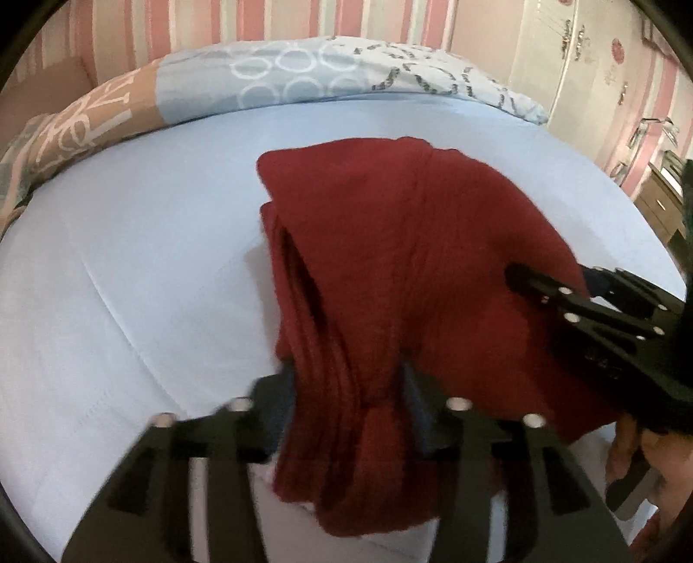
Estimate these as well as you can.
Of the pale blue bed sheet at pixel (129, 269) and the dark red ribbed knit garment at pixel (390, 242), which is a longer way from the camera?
The pale blue bed sheet.
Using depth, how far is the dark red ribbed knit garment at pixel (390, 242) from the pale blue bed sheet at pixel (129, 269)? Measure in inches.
About 9 in.
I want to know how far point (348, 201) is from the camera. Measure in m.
About 0.13 m.
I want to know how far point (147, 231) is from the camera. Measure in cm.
About 22 cm.
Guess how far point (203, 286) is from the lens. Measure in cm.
About 18 cm.
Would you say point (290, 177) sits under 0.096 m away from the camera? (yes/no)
No.
